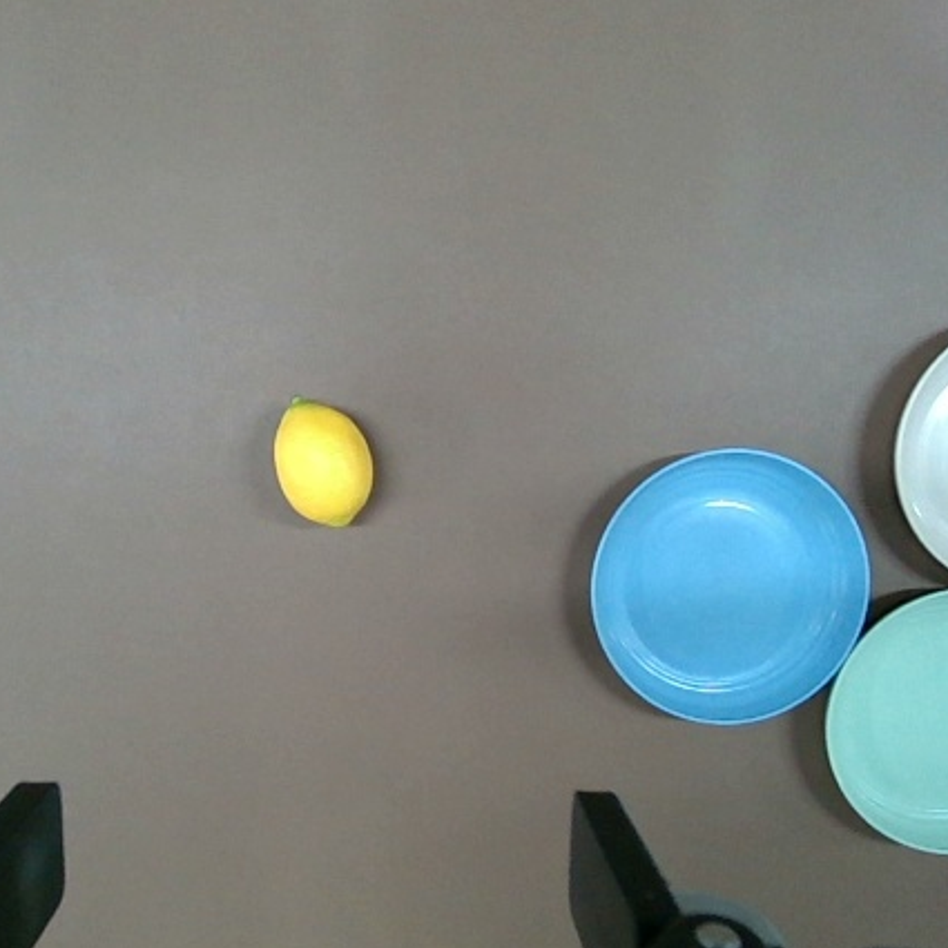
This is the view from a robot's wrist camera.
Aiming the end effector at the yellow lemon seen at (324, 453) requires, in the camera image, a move up.
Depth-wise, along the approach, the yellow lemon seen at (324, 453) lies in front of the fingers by four hundred twelve millimetres.
